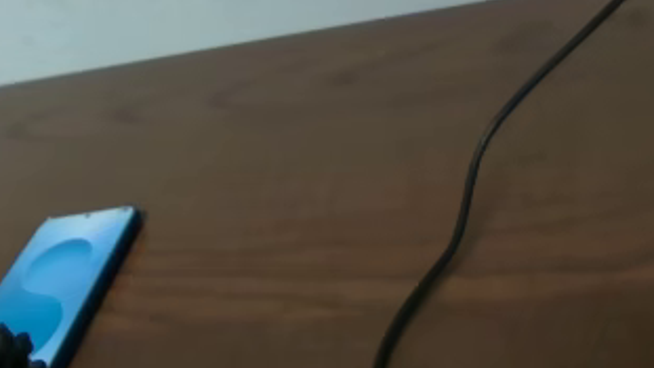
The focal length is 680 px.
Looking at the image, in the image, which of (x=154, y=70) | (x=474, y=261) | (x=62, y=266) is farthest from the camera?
(x=154, y=70)

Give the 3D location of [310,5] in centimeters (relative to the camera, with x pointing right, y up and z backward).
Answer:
(-1.5, 16.3, -61.1)

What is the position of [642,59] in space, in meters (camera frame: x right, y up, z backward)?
(0.211, 0.083, -0.444)

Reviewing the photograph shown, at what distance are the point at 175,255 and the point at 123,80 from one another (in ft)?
0.982

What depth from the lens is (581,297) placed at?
30.6 cm

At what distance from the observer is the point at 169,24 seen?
2.116 ft

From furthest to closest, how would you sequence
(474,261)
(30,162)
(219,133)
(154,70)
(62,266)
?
(154,70) > (30,162) > (219,133) > (62,266) > (474,261)

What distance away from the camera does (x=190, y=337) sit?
35.3 cm

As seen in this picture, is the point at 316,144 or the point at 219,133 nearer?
the point at 316,144

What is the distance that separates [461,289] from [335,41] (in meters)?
0.327

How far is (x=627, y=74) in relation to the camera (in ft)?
1.427

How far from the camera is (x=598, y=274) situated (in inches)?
12.33

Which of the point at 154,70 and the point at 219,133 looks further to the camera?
the point at 154,70

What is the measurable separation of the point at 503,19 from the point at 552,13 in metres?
0.038

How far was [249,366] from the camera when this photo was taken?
328 millimetres

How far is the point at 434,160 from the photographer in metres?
0.418

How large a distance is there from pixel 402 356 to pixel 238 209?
164mm

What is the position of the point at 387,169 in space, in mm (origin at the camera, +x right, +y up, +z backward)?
(38, 10, -423)

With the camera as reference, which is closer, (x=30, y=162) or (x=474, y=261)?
(x=474, y=261)

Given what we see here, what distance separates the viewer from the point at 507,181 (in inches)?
15.07

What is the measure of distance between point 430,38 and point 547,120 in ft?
0.545

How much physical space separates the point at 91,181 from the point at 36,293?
0.414 feet

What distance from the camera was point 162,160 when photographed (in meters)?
0.508
